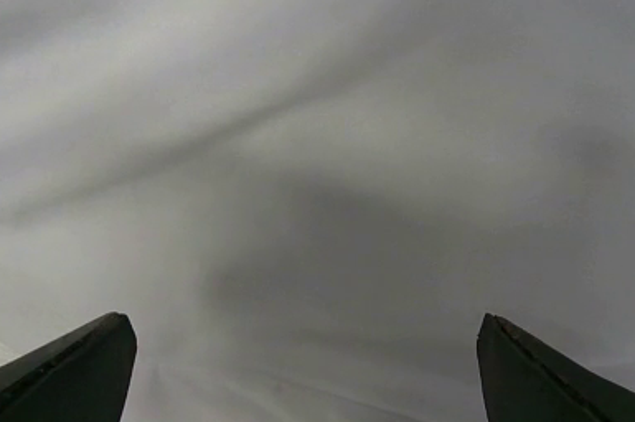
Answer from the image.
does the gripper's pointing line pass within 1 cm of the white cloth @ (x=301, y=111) no
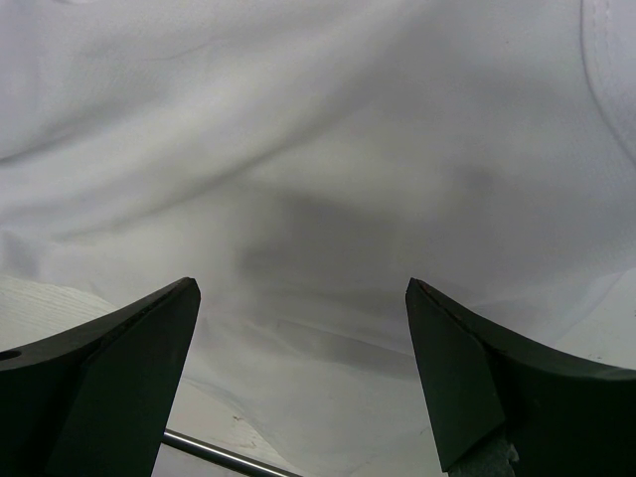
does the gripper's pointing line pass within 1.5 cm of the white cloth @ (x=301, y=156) no
